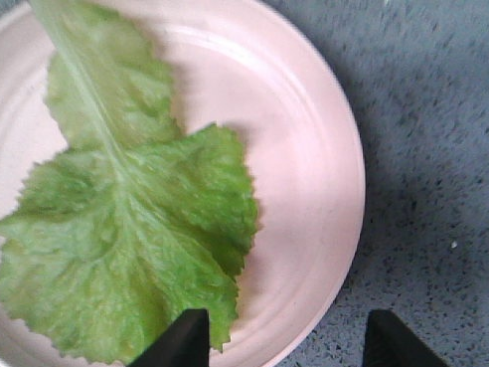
How far must the fingertips go to be at the plate at (x=251, y=77), in inches? Tell me briefly. Answer: The straight-line distance between the gripper tips and the plate at (x=251, y=77) is 6.3 inches.
How far is the lettuce at (x=129, y=229) from where the fingertips are, in inches? Tell me briefly. Answer: The straight-line distance between the gripper tips and the lettuce at (x=129, y=229) is 5.0 inches.
